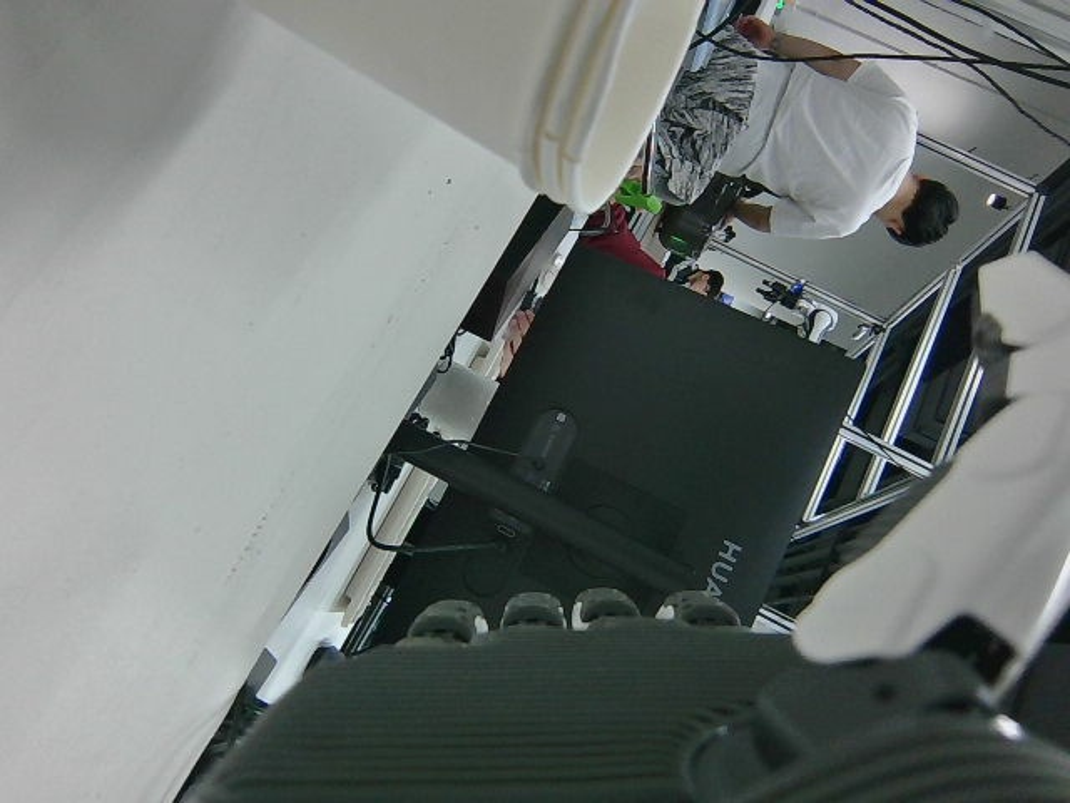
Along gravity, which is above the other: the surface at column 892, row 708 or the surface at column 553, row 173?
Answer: surface at column 892, row 708
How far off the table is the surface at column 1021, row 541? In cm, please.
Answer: 19.7
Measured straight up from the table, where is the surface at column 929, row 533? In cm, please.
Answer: 18.9
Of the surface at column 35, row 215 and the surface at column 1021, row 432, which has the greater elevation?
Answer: surface at column 1021, row 432
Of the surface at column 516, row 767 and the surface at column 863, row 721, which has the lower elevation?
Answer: surface at column 516, row 767
